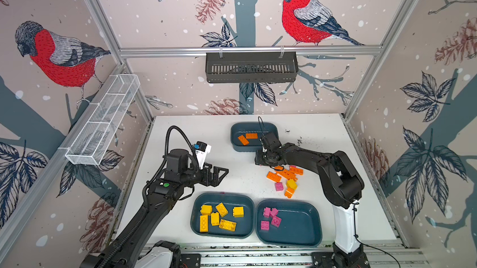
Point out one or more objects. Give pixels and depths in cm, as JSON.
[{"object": "yellow flat lego brick", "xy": [220, 208], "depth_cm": 87.7}, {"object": "yellow small lego brick", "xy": [292, 184], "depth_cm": 93.8}, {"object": "yellow tall lego brick", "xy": [215, 216], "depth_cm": 83.9}, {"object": "yellow long lego brick", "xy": [203, 219], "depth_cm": 85.2}, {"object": "yellow square lego brick", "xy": [238, 211], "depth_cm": 85.3}, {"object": "black hanging wire basket", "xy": [231, 67], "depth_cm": 110.3}]
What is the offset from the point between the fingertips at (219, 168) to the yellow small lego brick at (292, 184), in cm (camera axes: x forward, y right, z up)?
13.8, 31.8, -9.5
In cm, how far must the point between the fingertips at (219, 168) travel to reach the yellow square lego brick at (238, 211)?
20.9
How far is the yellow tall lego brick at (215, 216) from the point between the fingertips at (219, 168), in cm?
20.8
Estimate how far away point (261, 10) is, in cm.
87.6
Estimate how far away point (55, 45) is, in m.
0.663
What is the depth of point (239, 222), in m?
0.837
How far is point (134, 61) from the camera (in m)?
1.021
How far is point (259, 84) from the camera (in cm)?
114.7
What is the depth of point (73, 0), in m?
0.736
